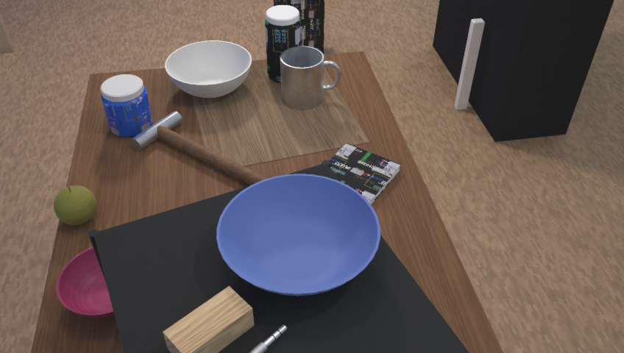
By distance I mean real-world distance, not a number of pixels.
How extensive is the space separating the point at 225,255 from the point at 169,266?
84 mm

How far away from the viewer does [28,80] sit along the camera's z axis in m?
2.831

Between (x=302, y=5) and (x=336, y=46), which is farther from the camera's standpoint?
(x=336, y=46)

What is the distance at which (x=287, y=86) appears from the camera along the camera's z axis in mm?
1197

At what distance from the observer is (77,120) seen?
2586 mm

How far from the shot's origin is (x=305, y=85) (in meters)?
1.183

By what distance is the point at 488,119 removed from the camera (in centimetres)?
250.6

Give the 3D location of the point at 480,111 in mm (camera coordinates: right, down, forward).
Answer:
(740, -285, 2578)

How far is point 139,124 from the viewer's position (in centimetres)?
114.0

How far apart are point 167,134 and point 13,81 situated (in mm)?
2087

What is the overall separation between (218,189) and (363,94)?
409 millimetres

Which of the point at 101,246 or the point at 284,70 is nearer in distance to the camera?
the point at 101,246

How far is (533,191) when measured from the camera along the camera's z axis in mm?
2250

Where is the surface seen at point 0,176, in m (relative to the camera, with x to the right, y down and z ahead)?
(-1.224, -0.001, 2.311)

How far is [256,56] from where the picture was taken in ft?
9.846

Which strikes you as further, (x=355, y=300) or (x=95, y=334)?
(x=95, y=334)

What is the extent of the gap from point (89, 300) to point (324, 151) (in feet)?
1.618
